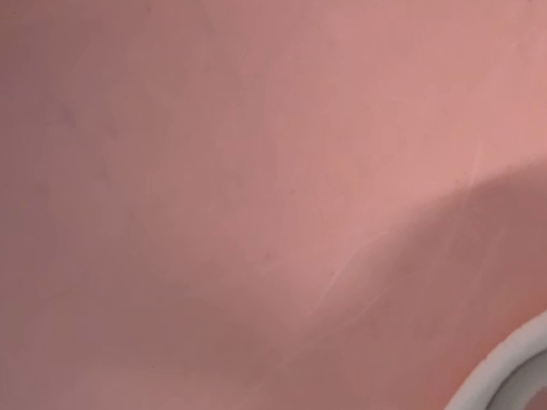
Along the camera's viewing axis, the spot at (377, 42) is 10.6 centimetres out.
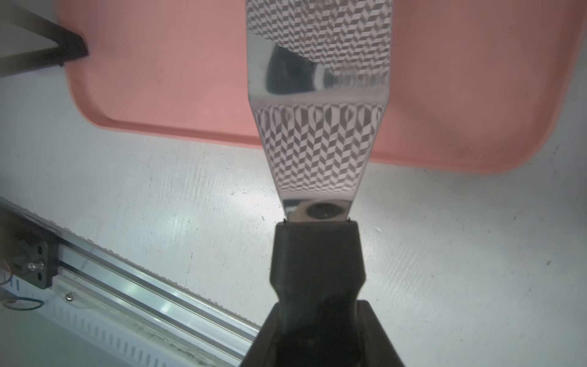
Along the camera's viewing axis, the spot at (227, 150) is 18.1 centimetres out.
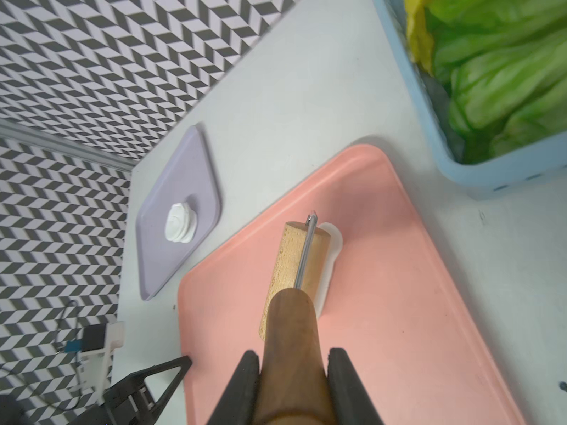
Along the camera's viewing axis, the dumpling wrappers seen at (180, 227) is 40.4 centimetres out.
